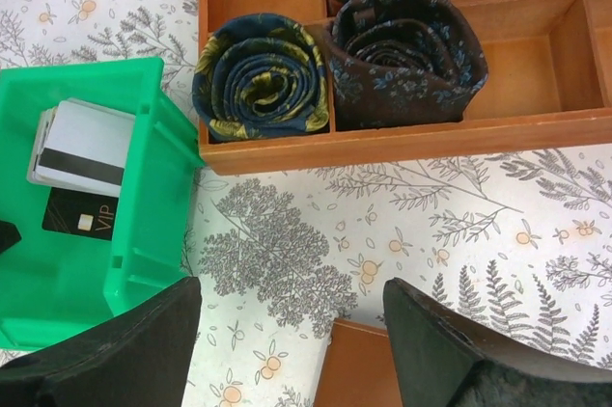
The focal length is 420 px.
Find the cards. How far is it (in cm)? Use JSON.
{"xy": [88, 145], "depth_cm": 27.5}
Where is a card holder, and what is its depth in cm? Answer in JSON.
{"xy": [364, 394], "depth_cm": 26.9}
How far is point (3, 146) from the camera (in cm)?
26.3
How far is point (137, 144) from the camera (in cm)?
23.2
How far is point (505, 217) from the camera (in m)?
0.294
